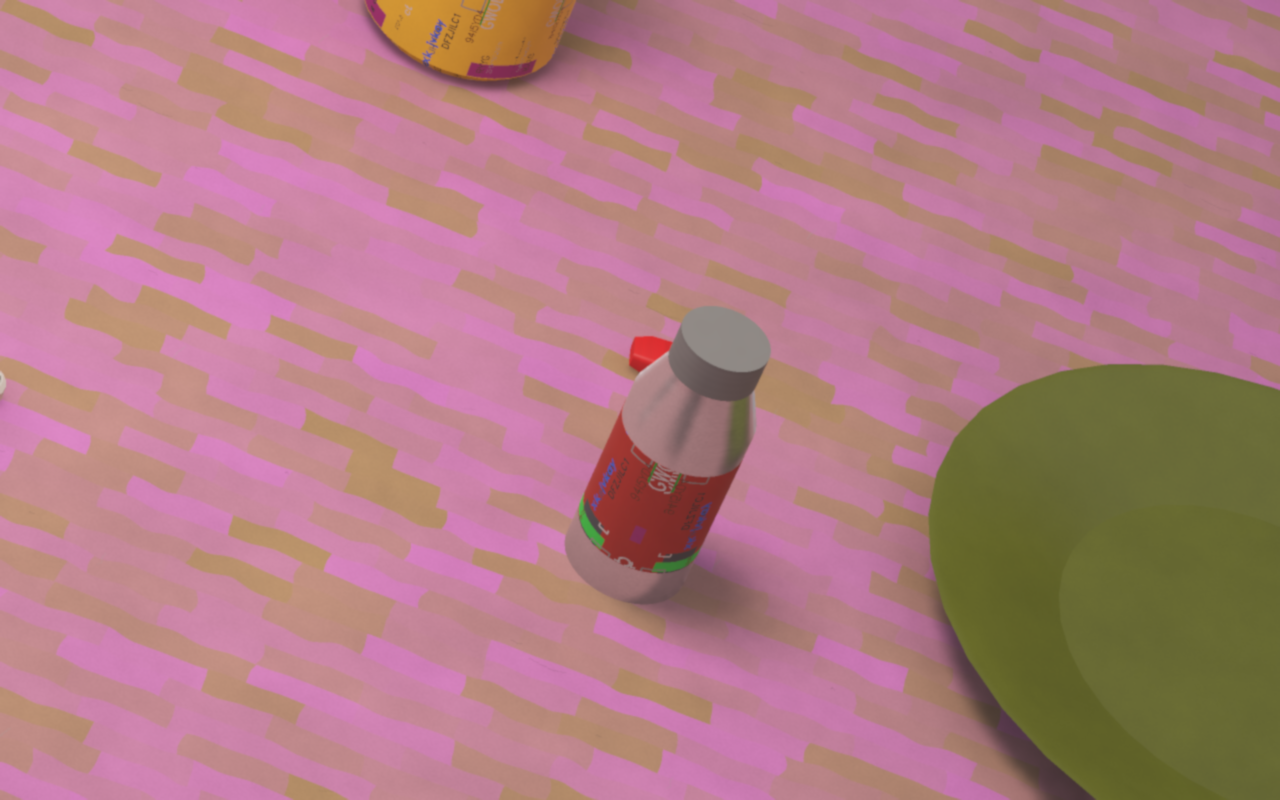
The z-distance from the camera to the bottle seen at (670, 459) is 142cm.
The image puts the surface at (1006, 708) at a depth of 146cm.
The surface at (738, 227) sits 163cm from the camera.
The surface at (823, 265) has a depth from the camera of 163cm.
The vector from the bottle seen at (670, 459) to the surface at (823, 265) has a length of 22cm.
